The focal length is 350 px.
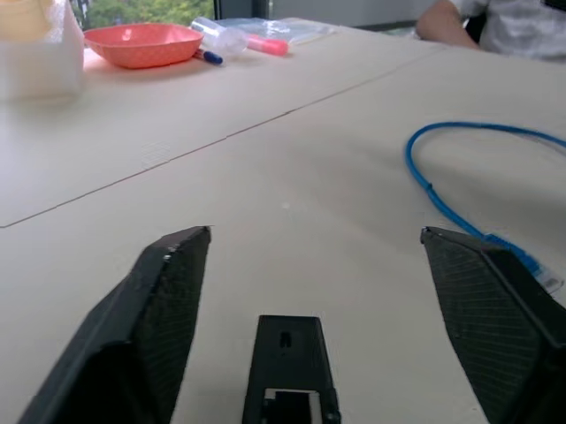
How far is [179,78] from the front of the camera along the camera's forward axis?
45.4 centimetres

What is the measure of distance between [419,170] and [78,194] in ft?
0.818

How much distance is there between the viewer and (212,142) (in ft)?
0.996

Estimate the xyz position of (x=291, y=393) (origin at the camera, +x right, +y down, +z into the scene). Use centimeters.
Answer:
(0.2, 5.2, 10.0)

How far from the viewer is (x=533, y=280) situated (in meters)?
0.066

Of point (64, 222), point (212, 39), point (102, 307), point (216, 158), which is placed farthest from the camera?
point (212, 39)

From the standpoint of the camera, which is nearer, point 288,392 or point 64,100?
point 288,392

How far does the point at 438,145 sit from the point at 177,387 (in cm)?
29.8

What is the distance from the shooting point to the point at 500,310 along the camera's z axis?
66 millimetres

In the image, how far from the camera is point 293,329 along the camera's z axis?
0.113 meters

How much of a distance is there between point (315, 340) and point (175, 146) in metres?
0.235

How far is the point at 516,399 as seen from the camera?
61 millimetres

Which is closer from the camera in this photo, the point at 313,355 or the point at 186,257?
the point at 186,257

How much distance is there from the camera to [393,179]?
258mm

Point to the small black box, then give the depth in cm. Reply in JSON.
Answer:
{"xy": [290, 370], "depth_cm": 10.6}

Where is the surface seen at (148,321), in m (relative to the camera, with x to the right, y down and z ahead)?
(-0.024, 0.019, 0.060)

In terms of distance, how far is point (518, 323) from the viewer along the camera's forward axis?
61 mm
